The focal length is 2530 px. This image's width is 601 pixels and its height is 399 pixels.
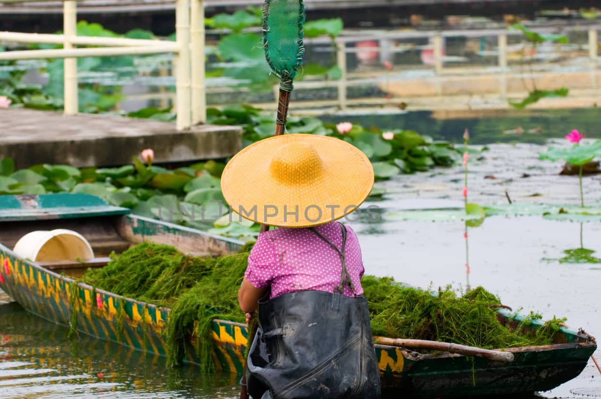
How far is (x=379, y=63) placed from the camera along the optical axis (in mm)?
36340

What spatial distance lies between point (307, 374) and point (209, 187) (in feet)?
30.9

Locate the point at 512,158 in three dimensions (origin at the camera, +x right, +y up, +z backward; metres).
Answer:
(1.76, 0.34, -21.00)

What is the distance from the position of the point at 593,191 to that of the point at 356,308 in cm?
961

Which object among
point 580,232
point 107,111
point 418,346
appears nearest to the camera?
point 418,346

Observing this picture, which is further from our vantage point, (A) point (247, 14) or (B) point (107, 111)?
(A) point (247, 14)

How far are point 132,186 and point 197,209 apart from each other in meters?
0.99

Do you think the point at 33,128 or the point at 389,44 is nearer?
the point at 33,128

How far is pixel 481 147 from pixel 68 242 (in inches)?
355

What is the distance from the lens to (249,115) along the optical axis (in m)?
22.7

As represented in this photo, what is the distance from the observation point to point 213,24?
129 feet

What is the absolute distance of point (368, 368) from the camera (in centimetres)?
857

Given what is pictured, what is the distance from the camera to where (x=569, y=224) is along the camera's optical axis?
16273 mm

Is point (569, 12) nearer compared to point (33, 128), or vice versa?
point (33, 128)

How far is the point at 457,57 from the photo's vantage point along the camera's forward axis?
37106 mm

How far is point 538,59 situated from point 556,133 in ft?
42.9

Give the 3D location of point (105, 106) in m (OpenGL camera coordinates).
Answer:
(-2.15, 1.02, -27.79)

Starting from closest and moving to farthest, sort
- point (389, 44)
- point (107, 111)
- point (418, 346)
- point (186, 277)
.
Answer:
1. point (418, 346)
2. point (186, 277)
3. point (107, 111)
4. point (389, 44)

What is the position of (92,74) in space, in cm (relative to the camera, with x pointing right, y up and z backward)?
(-293, 175, -3547)

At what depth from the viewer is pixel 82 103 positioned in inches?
1079

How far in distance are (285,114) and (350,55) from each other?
29414 mm

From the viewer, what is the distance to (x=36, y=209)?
14.8 m

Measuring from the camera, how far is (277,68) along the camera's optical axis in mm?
9229
